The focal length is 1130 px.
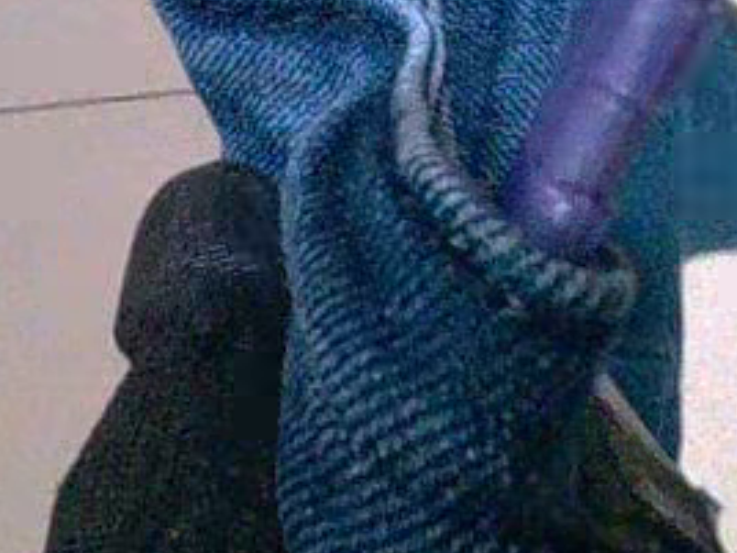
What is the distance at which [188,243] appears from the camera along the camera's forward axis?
78 millimetres

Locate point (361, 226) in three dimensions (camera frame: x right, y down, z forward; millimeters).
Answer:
(0, -3, 59)

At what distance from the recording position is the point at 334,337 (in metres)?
0.058

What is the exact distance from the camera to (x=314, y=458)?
0.058 meters

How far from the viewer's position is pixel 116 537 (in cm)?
6.3

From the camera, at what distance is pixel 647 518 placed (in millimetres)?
64

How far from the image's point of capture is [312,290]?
6.0cm

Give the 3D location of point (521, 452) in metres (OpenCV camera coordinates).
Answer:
(0.007, 0.009, 0.057)

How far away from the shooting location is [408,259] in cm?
5.7

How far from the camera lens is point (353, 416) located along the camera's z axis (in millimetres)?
57

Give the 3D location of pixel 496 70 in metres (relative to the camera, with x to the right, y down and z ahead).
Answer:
(0.009, -0.014, 0.078)

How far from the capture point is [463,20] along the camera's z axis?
0.079m
